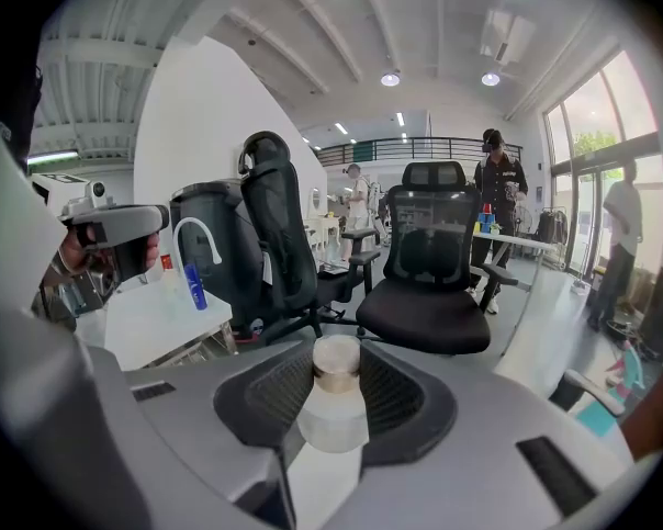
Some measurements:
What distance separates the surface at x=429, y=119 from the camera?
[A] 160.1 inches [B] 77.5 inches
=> A
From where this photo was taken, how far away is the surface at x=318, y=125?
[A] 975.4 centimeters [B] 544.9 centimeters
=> B
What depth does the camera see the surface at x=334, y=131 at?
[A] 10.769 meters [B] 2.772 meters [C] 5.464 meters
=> C
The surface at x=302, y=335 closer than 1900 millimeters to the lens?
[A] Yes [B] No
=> A
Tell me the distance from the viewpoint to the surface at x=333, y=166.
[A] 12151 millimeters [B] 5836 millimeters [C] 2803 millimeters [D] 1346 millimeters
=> B
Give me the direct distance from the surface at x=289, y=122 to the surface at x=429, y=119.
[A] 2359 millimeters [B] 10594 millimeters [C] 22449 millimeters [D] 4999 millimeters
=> D
